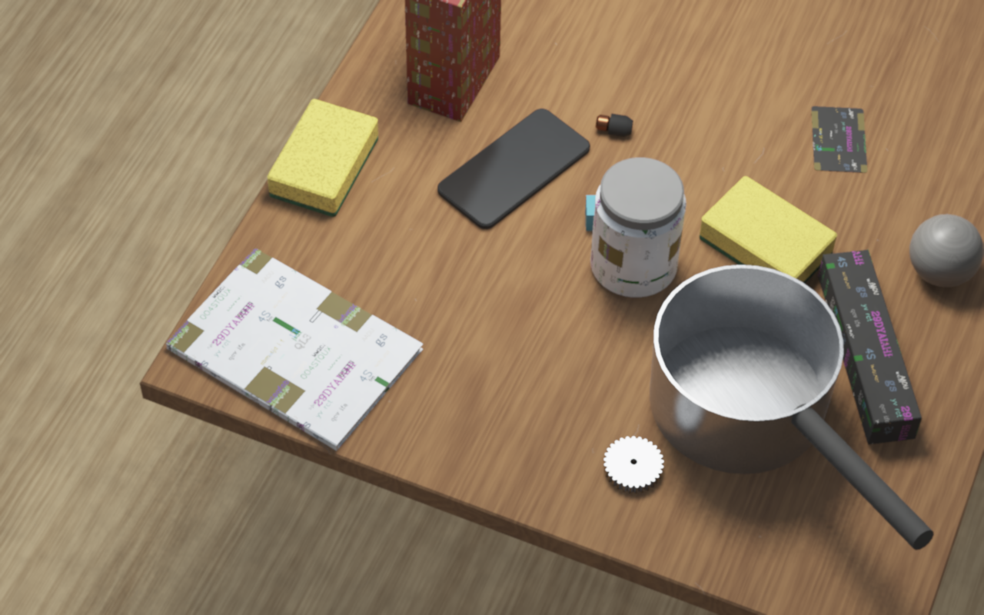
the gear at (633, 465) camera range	1.90 m
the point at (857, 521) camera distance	1.89 m
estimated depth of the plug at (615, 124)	2.13 m
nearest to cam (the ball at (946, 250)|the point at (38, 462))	the ball at (946, 250)
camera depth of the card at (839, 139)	2.15 m
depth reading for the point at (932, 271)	2.00 m
